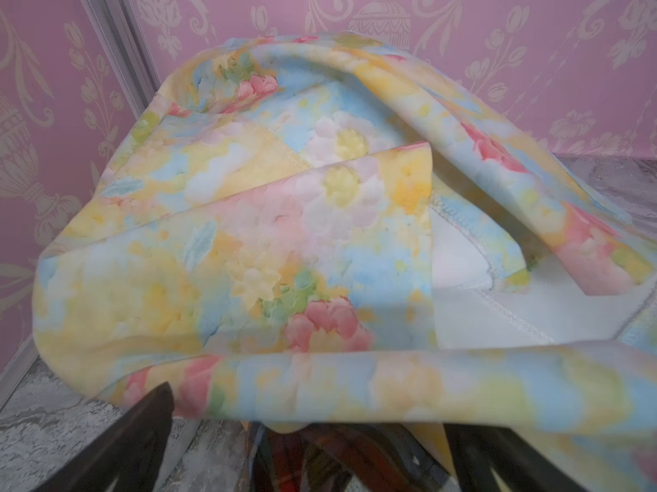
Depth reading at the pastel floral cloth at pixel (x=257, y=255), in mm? Maybe 145 mm.
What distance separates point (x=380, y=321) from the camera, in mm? Depth: 144 mm.
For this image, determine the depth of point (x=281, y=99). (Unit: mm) Somewhere near 184 mm.
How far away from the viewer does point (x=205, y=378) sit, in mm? The camera is 90 mm from point (x=205, y=378).
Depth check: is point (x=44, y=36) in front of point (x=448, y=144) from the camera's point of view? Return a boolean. false
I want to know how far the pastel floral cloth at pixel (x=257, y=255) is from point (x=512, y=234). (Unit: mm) Just about 147 mm.
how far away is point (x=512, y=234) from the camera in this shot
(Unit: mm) 170 mm from the camera.
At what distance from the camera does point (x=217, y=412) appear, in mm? Approximately 87 mm.
